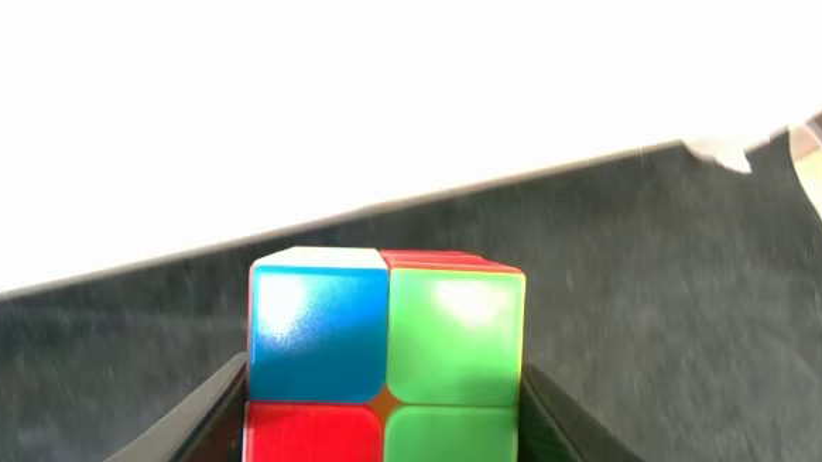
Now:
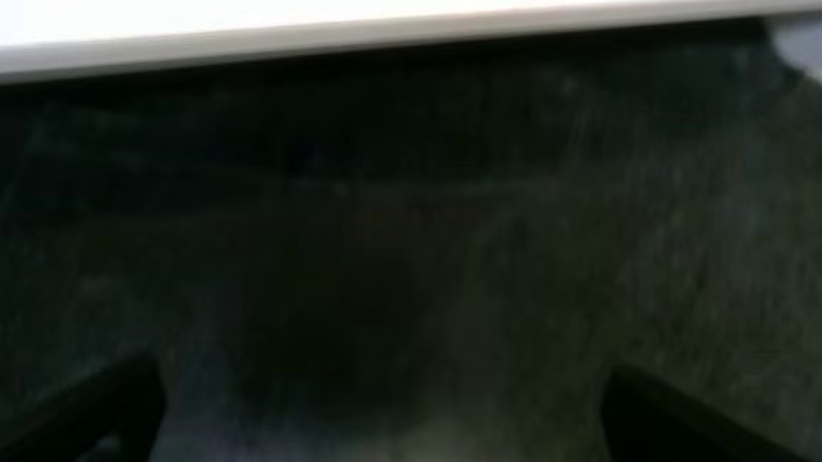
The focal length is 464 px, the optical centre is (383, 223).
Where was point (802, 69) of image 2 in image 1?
[701, 156]
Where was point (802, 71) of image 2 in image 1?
[701, 156]
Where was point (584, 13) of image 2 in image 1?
[412, 190]
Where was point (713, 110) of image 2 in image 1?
[611, 205]
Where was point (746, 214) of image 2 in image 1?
[639, 313]
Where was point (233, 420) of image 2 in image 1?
out of view
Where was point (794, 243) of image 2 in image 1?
[687, 339]
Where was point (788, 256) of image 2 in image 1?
[681, 354]
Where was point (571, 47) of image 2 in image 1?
hidden
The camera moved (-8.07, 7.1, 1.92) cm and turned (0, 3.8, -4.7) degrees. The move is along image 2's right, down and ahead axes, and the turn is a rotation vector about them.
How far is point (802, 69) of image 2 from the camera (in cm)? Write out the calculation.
Same point in image 1: (701, 156)
Lens distortion: small
Without the rotation = (701, 156) rotated by (0, -3.8, 4.7) degrees = (662, 183)
Shift in x = 662 − 802 = -140 px
Pixels from centre = 662 − 383 = 279 px
Depth = (focal length × move right − pixels from centre × move ahead) / shift = (464 × (-8.07) − 279 × 1.92) / (-140) = (-3744.48 − 535.68) / (-140) = -4280.16 / (-140) = 30.6 cm
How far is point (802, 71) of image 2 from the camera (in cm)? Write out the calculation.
Same point in image 1: (701, 156)
Lens distortion: small
Without the rotation = (701, 156) rotated by (0, -3.8, 4.7) degrees = (662, 183)
Shift in x = 662 − 802 = -140 px
Pixels from centre = 662 − 383 = 279 px
Depth = (focal length × move right − pixels from centre × move ahead) / shift = (464 × (-8.07) − 279 × 1.92) / (-140) = (-3744.48 − 535.68) / (-140) = -4280.16 / (-140) = 30.6 cm
